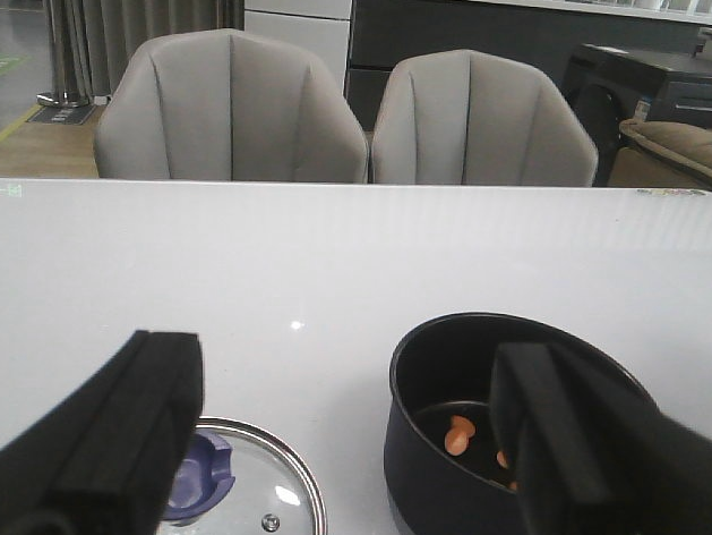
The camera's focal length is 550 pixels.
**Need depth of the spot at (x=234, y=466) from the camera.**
~38.9 cm

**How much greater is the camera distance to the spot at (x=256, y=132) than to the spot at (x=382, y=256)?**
~41.0 cm

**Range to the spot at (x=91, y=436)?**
~7.4 cm

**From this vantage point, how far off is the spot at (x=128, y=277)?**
~58.3 cm

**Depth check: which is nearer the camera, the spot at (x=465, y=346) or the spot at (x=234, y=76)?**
the spot at (x=465, y=346)

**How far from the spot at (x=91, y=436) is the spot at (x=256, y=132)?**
~106.7 cm

